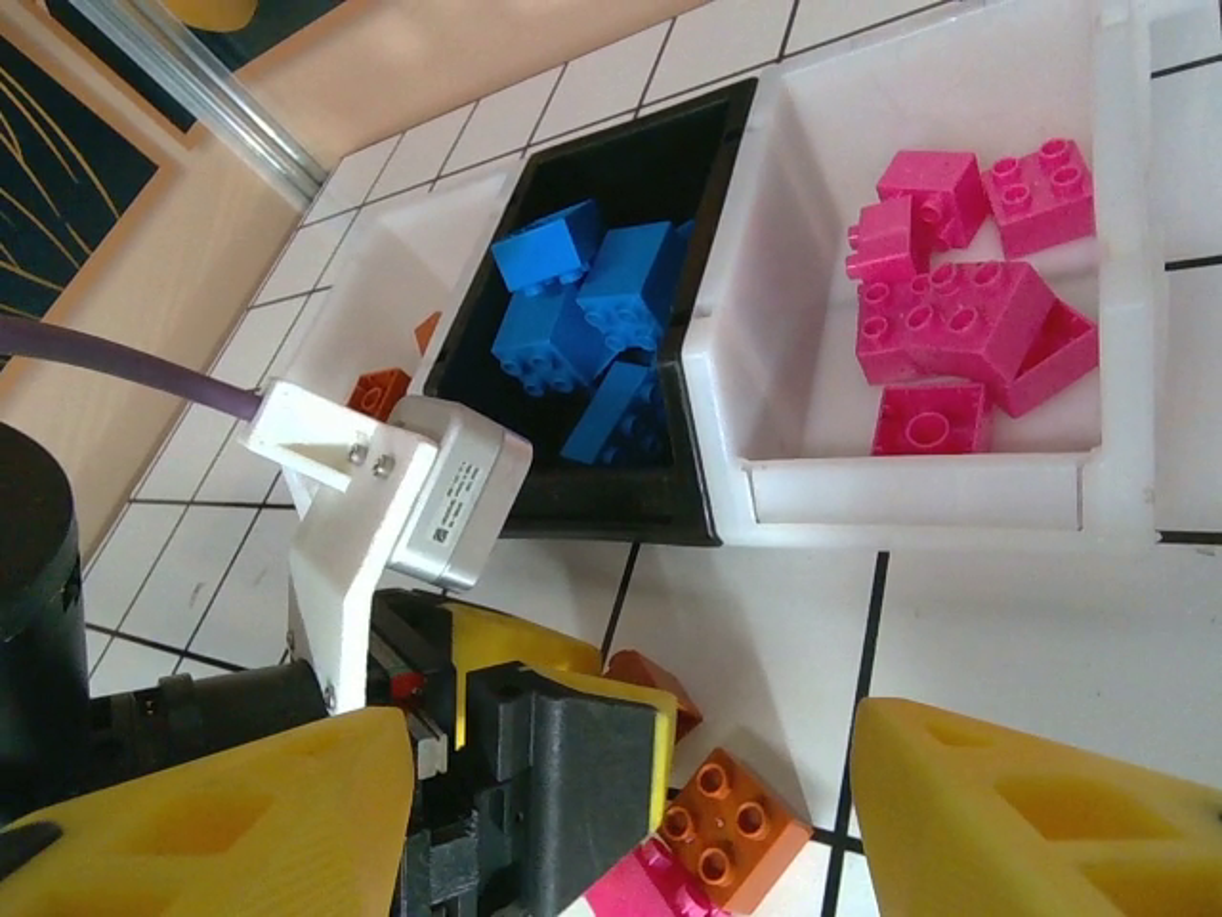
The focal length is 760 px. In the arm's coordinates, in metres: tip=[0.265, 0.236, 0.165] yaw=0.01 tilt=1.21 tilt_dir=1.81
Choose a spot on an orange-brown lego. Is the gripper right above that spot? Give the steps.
Orange-brown lego: at (728, 830)
Where the gripper would land: (932, 914)
Offset right in the picture ~ -0.046 m
Offset up in the picture ~ 0.022 m
Picture right, in the arm's axes = (cos(yaw), sin(yaw)) = (cos(0.01), sin(0.01)) = (1.000, 0.010)
Picture up, in the arm's axes = (-sin(yaw), cos(yaw)) = (-0.010, 1.000)
Move = offset right * picture right + offset up * picture up = -0.046 * (1.000, 0.010) + 0.022 * (-0.010, 1.000) = (-0.046, 0.022) m
New position = tip + move = (0.265, 0.236) + (-0.046, 0.022) = (0.219, 0.258) m
Length of the move = sqrt((-0.046)**2 + 0.022**2) = 0.051 m
Lined up (within 0.02 m)? 0.051 >= 0.02, so no
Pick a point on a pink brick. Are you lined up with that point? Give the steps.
Pink brick: at (940, 180)
Where the gripper would land: (932, 914)
Offset right in the picture ~ 0.075 m
Offset up in the picture ~ 0.224 m
Picture right, in the arm's axes = (cos(yaw), sin(yaw)) = (cos(0.01), sin(0.01)) = (1.000, 0.010)
Picture up, in the arm's axes = (-sin(yaw), cos(yaw)) = (-0.010, 1.000)
Move = offset right * picture right + offset up * picture up = 0.075 * (1.000, 0.010) + 0.224 * (-0.010, 1.000) = (0.073, 0.225) m
New position = tip + move = (0.265, 0.236) + (0.073, 0.225) = (0.338, 0.461) m
Length of the move = sqrt(0.073**2 + 0.225**2) = 0.237 m
Lined up (within 0.02 m)? 0.237 >= 0.02, so no
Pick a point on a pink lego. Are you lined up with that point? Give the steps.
Pink lego: at (1041, 195)
Where the gripper would land: (932, 914)
Offset right in the picture ~ 0.103 m
Offset up in the picture ~ 0.209 m
Picture right, in the arm's axes = (cos(yaw), sin(yaw)) = (cos(0.01), sin(0.01)) = (1.000, 0.010)
Picture up, in the arm's axes = (-sin(yaw), cos(yaw)) = (-0.010, 1.000)
Move = offset right * picture right + offset up * picture up = 0.103 * (1.000, 0.010) + 0.209 * (-0.010, 1.000) = (0.101, 0.210) m
New position = tip + move = (0.265, 0.236) + (0.101, 0.210) = (0.366, 0.446) m
Length of the move = sqrt(0.101**2 + 0.210**2) = 0.233 m
Lined up (within 0.02 m)? 0.233 >= 0.02, so no
